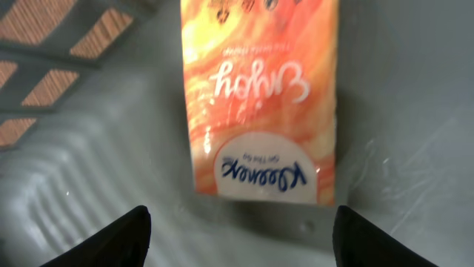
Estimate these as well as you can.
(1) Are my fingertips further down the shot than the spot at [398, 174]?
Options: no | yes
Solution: yes
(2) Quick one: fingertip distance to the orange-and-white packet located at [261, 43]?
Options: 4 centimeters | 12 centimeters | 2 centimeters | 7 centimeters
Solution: 7 centimeters
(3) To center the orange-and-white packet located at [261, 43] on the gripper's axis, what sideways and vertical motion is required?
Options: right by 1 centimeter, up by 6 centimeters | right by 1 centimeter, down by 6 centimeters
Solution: right by 1 centimeter, up by 6 centimeters
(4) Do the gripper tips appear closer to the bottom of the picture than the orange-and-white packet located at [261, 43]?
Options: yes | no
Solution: yes
